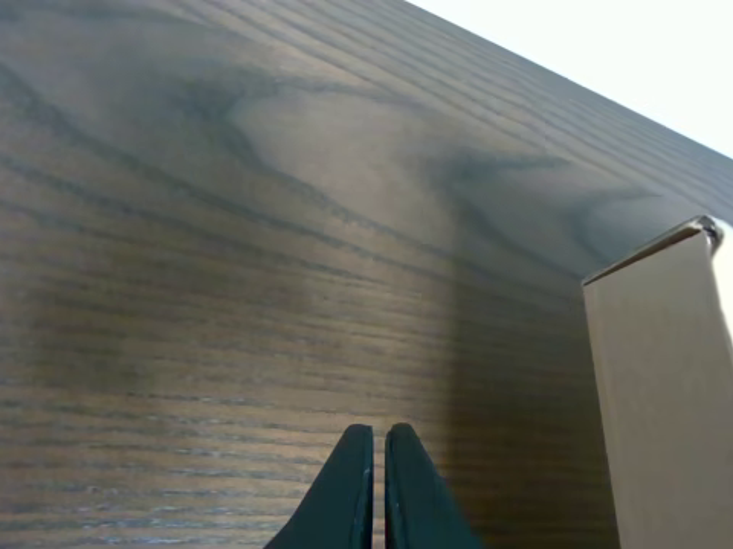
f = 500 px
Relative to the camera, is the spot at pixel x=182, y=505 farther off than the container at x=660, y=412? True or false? true
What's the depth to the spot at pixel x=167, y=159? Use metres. I'd estimate 0.183m.
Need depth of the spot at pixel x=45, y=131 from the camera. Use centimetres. Its depth is about 16.5cm.
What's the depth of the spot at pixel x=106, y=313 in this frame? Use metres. Approximately 0.160m.
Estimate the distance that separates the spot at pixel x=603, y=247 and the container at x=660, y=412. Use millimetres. Just about 199mm.
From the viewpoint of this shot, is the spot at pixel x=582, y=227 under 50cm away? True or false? true
